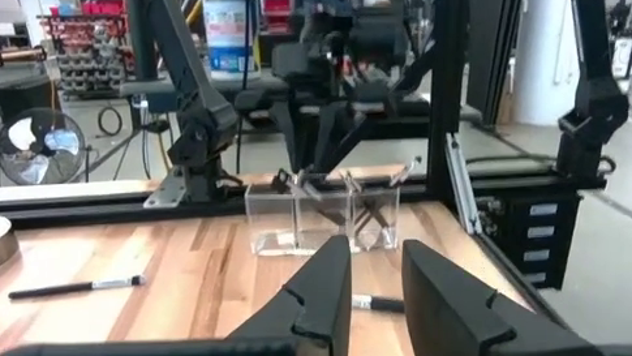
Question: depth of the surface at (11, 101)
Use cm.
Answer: ~354.3 cm

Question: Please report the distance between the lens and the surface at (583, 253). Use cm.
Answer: ~202.3 cm

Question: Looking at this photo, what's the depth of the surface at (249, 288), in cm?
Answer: ~45.9 cm

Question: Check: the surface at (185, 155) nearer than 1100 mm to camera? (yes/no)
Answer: yes

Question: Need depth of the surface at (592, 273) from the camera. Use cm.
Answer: ~186.4 cm

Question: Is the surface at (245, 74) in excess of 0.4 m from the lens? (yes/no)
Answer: yes

